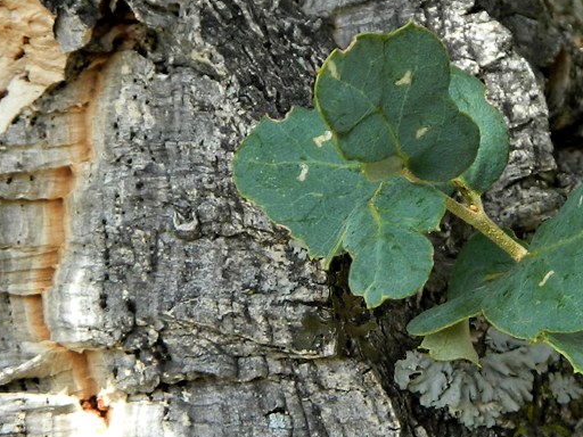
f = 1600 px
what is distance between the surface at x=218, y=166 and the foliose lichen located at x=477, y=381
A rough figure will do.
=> The vector from the surface at x=218, y=166 to the foliose lichen located at x=477, y=381 has a length of 6 cm.
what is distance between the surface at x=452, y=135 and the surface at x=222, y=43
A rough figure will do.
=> The vector from the surface at x=452, y=135 to the surface at x=222, y=43 has a length of 6 cm.
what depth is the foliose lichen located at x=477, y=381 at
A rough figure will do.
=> From the viewpoint of this photo, the foliose lichen located at x=477, y=381 is 30 cm away.
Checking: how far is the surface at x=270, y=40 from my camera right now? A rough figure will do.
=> In camera coordinates, the surface at x=270, y=40 has a depth of 29 cm.
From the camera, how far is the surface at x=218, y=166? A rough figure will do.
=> The photo places the surface at x=218, y=166 at a depth of 29 cm.
